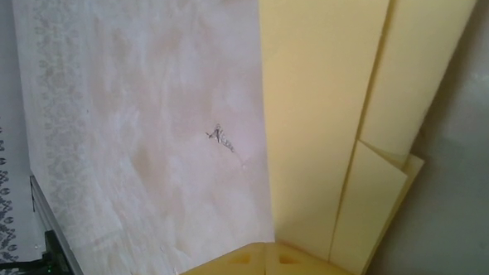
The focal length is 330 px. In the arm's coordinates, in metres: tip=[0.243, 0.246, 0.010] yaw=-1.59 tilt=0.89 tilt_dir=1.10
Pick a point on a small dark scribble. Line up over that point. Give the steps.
Small dark scribble: at (222, 137)
Going straight down, the gripper lands at: (279, 254)
Offset right in the image: about -0.027 m
Offset up in the image: about 0.032 m
Image right, in the arm's axes = (cos(yaw), sin(yaw)) = (cos(-1.59), sin(-1.59)) = (-0.019, -1.000)
Image up, in the arm's axes = (-sin(yaw), cos(yaw)) = (1.000, -0.019)
Move = offset right * image right + offset up * image up = -0.027 * (-0.019, -1.000) + 0.032 * (1.000, -0.019) = (0.033, 0.026) m
New position = tip + move = (0.243, 0.246) + (0.033, 0.026) = (0.276, 0.272) m
Distance to move = sqrt(0.033^2 + 0.026^2) = 0.042 m
Lined up already (within 0.02 m)? 0.042 >= 0.02, so no
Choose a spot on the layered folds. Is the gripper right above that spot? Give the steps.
Layered folds: at (319, 100)
Going straight down, the gripper lands at: (279, 254)
Offset right in the image: about 0.021 m
Offset up in the image: about 0.044 m
Image right, in the arm's axes = (cos(yaw), sin(yaw)) = (cos(-1.59), sin(-1.59)) = (-0.019, -1.000)
Image up, in the arm's axes = (-sin(yaw), cos(yaw)) = (1.000, -0.019)
Move = offset right * image right + offset up * image up = 0.021 * (-0.019, -1.000) + 0.044 * (1.000, -0.019) = (0.044, -0.022) m
New position = tip + move = (0.243, 0.246) + (0.044, -0.022) = (0.287, 0.224) m
Distance to move = sqrt(0.044^2 + (-0.022)^2) = 0.049 m
Lined up (within 0.02 m)? 0.049 >= 0.02, so no
